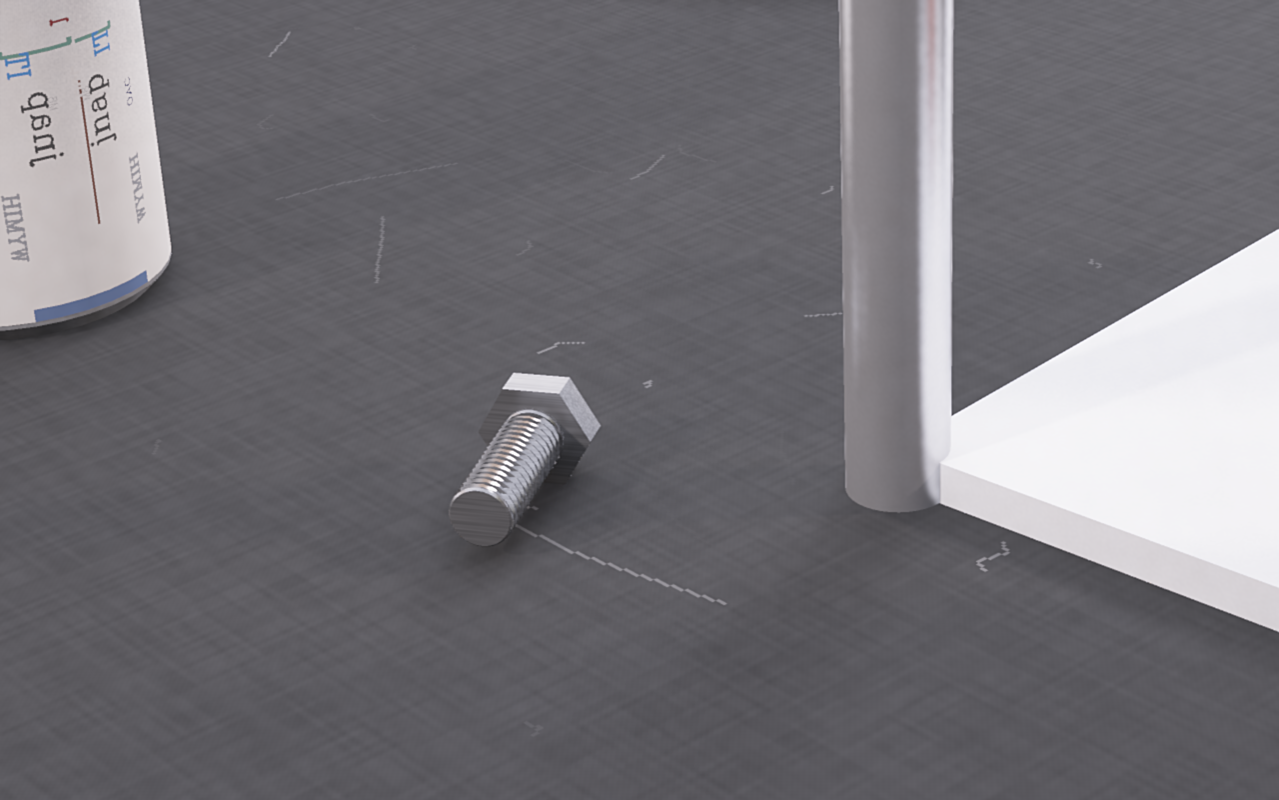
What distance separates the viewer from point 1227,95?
2.200 feet

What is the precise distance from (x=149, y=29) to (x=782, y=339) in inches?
10.73

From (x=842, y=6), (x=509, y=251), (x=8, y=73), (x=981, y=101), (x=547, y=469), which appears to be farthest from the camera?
(x=981, y=101)

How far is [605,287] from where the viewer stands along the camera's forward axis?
1.915 feet

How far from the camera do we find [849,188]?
0.467 meters

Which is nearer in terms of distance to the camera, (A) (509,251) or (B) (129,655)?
(B) (129,655)

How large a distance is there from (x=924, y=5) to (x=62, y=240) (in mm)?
204

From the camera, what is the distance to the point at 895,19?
0.449 m

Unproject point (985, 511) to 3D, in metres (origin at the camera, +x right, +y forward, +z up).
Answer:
(0.061, 0.484, -0.020)

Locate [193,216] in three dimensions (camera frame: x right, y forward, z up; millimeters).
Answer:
(-103, 630, 42)

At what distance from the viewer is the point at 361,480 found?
1.672ft

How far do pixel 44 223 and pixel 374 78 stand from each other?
16.5 cm

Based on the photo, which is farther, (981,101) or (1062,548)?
(981,101)

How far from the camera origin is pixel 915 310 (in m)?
0.472

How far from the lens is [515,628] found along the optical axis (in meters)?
0.459

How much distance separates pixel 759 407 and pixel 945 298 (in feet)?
0.211

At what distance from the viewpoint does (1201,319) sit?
0.537 metres

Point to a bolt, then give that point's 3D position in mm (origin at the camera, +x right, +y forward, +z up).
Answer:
(522,454), at (-21, 485, -10)
